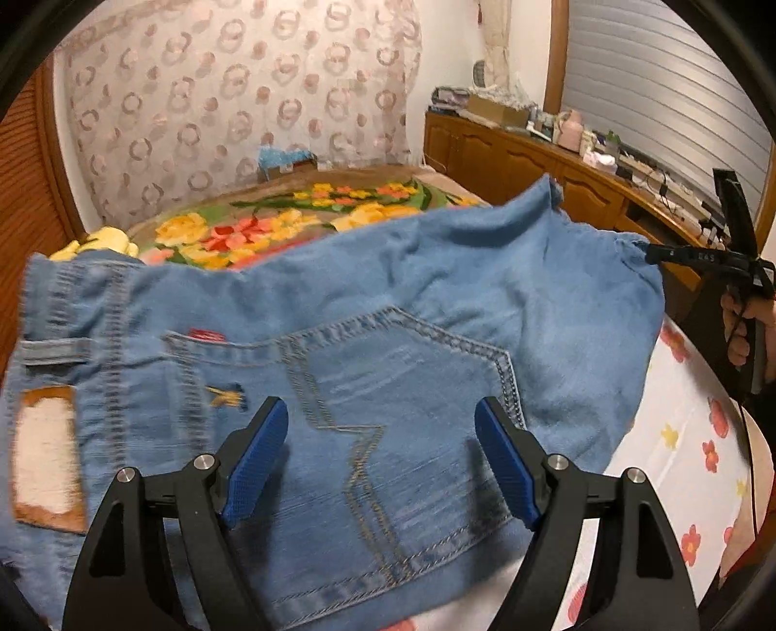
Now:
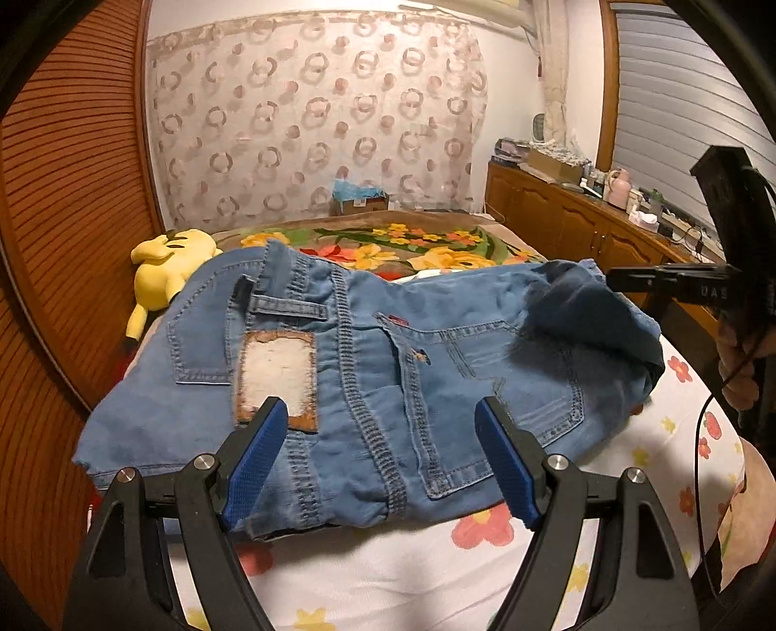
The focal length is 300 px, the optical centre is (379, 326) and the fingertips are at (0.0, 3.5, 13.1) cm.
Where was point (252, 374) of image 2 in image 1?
[22, 456]
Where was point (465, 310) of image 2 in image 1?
[327, 297]
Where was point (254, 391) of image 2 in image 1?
[22, 480]
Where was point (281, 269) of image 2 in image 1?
[41, 297]
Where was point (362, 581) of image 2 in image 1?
out of view
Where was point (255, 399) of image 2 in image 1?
[23, 492]
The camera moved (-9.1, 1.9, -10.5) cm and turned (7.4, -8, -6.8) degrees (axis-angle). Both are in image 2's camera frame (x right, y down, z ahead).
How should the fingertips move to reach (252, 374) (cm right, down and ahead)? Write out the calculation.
Match in image 1: (22, 456)
Lens distortion: too large to triangulate
Estimated depth: about 17.3 cm
Right of the camera: about -7.9 cm
Down from the camera: about 3.0 cm
From the fingertips = (right, down, depth) - fingertips = (-7.9, 3.0, 17.3) - (0.0, 3.5, 13.1) = (-7.9, -0.5, 4.2) cm
Between the fingers? no
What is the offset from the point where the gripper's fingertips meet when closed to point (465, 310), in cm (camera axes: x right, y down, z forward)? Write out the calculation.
Match in image 1: (327, 297)
Lens distortion: small
Without the rotation = (327, 297) rotated by (-7.4, 8, 6.8) degrees = (371, 333)
Disparity in x = 371 - 465 = -94 px
Pixels from centre = 371 - 379 = -8 px
Depth = (focal length * move right - pixels from centre * move ahead) / disparity = (300 * (-9.1) - (-8) * (-10.5)) / (-94) = (-2730 - 84) / (-94) = -2814 / (-94) = 29.9 cm
Right of the camera: about 8.8 cm
Down from the camera: about -1.6 cm
From the fingertips = (right, down, depth) - fingertips = (8.8, -1.6, 29.9) - (0.0, 3.5, 13.1) = (8.8, -5.1, 16.8) cm
Between the fingers? no
